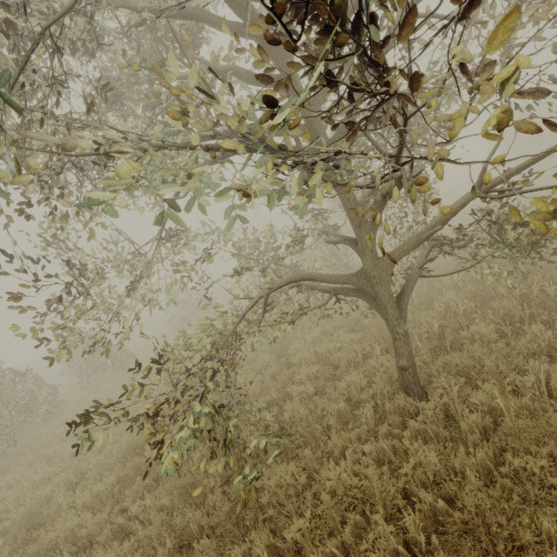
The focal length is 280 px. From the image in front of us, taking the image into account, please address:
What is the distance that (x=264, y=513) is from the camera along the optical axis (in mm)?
3984

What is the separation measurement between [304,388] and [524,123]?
5.59 m

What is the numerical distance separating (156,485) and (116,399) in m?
6.45

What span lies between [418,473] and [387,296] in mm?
2233

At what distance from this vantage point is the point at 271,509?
12.5 feet

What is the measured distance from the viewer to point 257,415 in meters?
4.52

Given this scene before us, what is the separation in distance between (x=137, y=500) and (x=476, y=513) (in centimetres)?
511

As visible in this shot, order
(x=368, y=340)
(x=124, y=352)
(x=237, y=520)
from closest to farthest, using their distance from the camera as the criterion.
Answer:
(x=237, y=520) → (x=368, y=340) → (x=124, y=352)

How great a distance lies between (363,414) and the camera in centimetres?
494

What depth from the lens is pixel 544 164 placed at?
1900cm

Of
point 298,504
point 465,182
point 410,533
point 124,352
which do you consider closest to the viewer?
point 410,533

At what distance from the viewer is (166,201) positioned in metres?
1.55

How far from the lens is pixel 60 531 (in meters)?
4.57

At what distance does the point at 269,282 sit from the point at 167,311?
640 inches

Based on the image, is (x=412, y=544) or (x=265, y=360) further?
(x=265, y=360)

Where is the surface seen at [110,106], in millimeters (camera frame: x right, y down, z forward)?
(-2933, -3009, 4875)

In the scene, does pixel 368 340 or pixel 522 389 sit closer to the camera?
pixel 522 389

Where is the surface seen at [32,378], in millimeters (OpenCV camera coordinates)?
(-9525, 3860, 10789)

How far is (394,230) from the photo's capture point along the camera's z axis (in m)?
5.82

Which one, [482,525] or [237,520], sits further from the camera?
[237,520]

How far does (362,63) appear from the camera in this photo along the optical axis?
4.45ft

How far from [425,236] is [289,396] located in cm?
451
